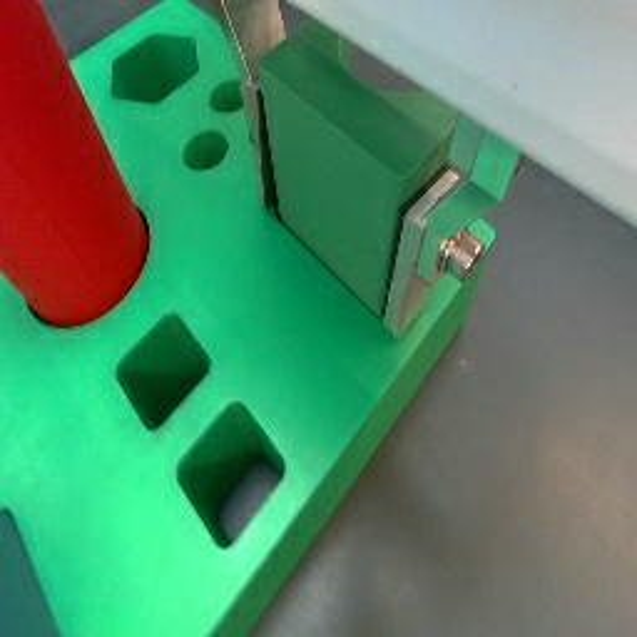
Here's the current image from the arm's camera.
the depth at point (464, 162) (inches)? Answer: Around 3.7 in.
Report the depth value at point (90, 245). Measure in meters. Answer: Estimated at 0.128 m.
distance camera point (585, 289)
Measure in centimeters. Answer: Approximately 19.5 cm.
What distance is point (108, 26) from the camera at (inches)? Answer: About 10.6 in from the camera.
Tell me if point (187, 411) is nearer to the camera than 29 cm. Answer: yes
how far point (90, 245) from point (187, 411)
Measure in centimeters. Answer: About 5.3 cm, straight-line.
